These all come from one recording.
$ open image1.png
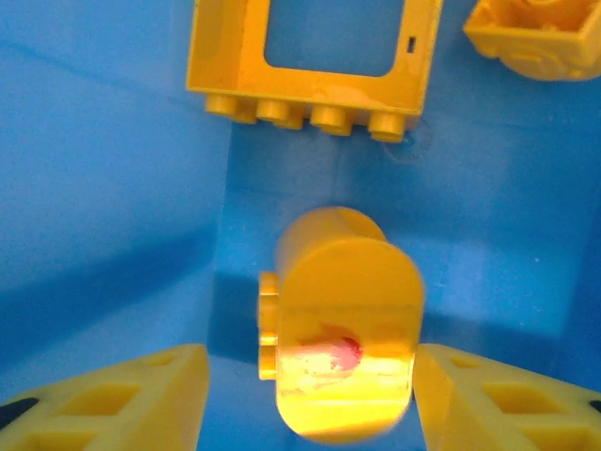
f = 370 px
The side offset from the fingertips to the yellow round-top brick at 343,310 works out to 8 mm to the right.
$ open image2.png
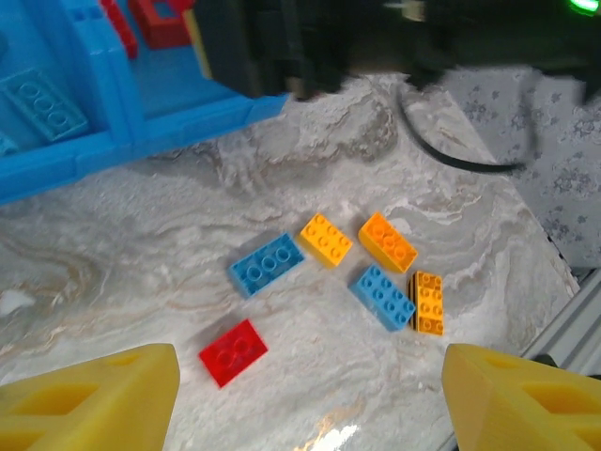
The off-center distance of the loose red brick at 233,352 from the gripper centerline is 59 mm to the left.
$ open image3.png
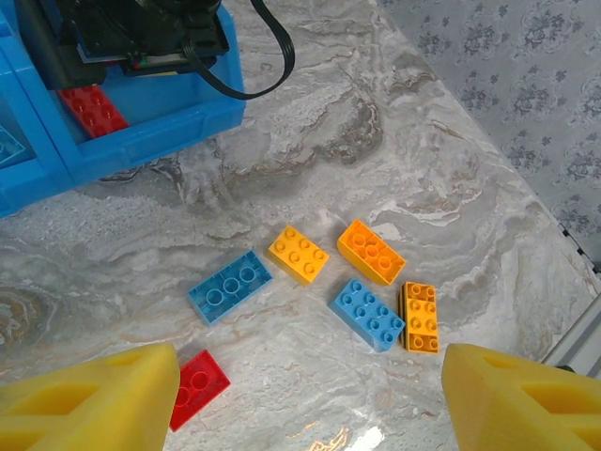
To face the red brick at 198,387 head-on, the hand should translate 79 mm to the left and 145 mm down.
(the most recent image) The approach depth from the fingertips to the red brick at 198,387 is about 116 mm.
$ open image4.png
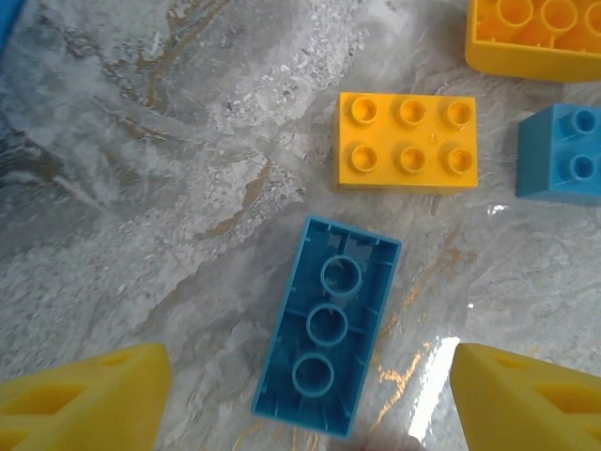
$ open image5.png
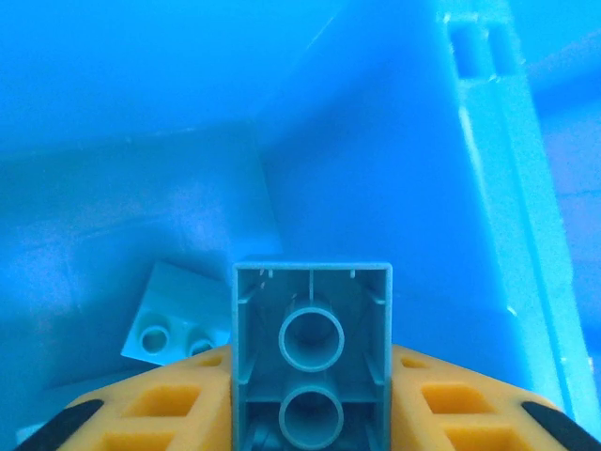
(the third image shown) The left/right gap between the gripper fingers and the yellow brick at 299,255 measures 9 mm to the left.
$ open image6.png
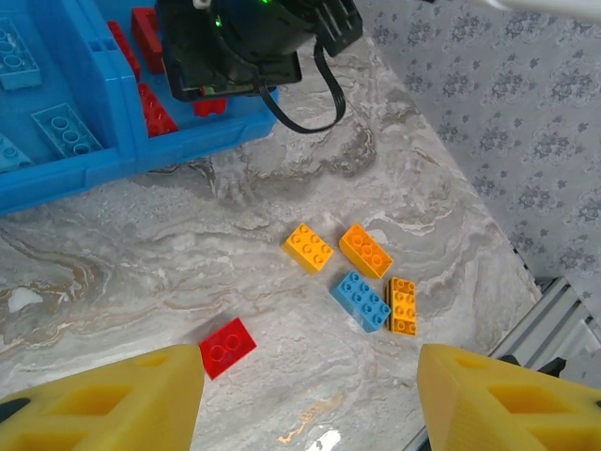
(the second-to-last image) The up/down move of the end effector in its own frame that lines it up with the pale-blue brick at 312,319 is 20 mm up.
